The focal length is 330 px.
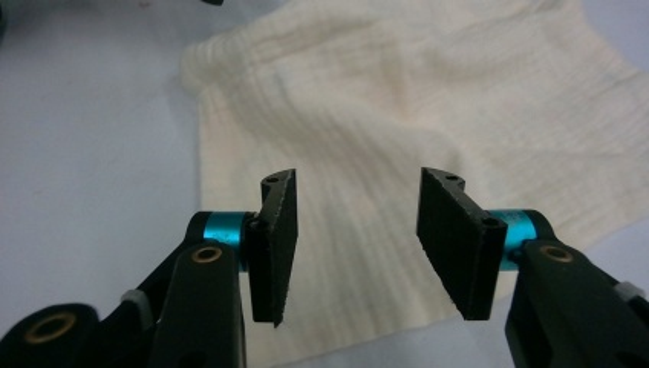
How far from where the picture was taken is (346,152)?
18.8cm

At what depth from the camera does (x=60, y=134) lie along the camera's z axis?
205 millimetres

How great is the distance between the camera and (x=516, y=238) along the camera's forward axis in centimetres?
7.6

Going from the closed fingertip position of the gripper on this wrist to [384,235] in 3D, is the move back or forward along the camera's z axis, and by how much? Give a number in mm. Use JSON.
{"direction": "forward", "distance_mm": 52}

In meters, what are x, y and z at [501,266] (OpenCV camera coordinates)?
(0.041, 0.019, 0.077)

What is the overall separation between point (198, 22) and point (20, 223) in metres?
0.173

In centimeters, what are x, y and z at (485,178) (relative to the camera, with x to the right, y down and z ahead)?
(8.6, -0.3, 17.6)

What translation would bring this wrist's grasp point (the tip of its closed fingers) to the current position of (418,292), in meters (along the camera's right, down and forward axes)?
(0.034, 0.043, 0.039)

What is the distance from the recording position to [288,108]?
205mm

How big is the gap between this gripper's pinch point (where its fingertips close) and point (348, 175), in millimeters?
70

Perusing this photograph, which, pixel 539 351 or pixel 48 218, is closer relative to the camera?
pixel 539 351

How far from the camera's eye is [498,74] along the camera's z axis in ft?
0.689

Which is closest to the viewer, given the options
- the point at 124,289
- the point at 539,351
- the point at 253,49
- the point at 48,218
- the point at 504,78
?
the point at 539,351

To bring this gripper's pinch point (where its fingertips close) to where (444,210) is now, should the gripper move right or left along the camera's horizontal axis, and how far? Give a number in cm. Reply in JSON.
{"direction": "right", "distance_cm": 2.4}

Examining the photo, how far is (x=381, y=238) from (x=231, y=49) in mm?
167

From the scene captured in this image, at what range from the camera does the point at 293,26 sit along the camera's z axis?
0.240 m

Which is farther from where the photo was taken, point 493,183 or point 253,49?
point 253,49

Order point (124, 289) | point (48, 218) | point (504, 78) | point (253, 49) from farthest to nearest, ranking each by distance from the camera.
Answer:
point (253, 49)
point (504, 78)
point (48, 218)
point (124, 289)

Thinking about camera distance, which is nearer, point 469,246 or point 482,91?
point 469,246

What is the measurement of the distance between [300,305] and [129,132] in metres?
0.148

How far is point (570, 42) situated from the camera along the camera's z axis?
220 millimetres

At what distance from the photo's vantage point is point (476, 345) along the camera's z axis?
14.0cm

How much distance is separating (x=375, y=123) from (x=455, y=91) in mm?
56

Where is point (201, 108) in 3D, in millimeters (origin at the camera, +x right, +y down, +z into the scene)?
(-77, -47, 208)

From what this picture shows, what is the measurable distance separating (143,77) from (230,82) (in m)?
0.062

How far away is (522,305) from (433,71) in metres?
0.176

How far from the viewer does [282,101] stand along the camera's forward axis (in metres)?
0.207
